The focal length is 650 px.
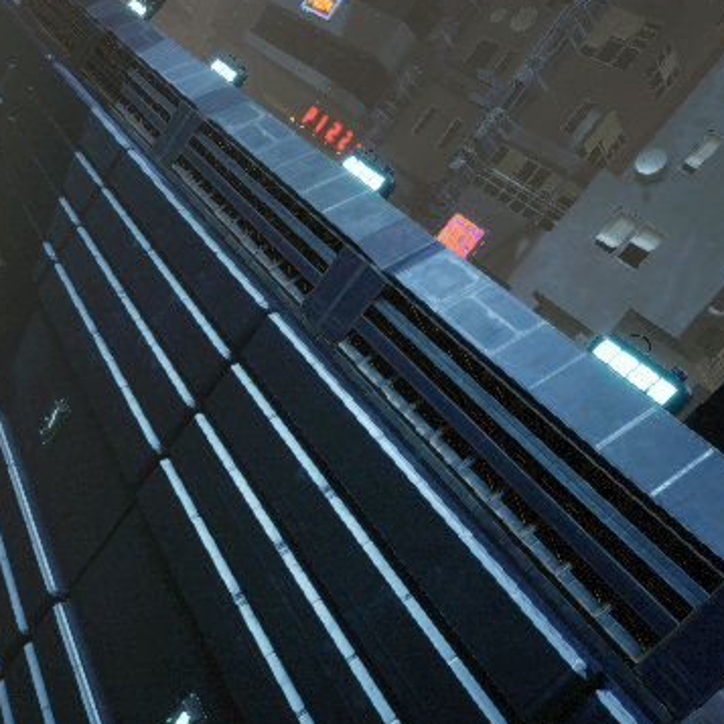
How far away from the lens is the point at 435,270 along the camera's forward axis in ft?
28.5

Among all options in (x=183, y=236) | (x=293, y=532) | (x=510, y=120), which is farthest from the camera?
(x=510, y=120)

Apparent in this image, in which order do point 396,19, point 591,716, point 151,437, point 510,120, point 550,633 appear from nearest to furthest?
point 591,716 → point 550,633 → point 151,437 → point 510,120 → point 396,19

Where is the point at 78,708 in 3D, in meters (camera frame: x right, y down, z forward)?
(-4.17, 5.07, 9.29)

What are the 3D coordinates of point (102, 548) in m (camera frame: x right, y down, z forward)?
(-4.25, 3.04, 10.38)

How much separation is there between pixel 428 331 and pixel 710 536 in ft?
12.1

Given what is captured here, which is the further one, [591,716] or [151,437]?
[151,437]

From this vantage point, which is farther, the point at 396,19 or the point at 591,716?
the point at 396,19

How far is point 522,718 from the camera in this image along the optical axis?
5.91m

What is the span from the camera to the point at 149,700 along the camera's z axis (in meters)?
8.82

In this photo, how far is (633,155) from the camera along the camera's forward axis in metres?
25.0

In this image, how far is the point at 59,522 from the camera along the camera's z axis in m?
11.1

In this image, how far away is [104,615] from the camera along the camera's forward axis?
9.81 meters

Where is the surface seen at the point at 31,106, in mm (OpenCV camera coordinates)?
(-8358, -6446, 15966)

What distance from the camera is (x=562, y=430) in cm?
694

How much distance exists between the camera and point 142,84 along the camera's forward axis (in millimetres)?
13901

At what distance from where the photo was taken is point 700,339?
19171mm

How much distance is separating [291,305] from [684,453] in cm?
544

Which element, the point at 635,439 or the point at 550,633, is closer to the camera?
the point at 550,633

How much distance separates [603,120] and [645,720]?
21.7 m

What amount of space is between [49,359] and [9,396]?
1.50 meters

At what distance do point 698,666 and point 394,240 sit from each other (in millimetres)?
6197

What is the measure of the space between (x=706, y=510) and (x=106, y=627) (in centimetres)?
836
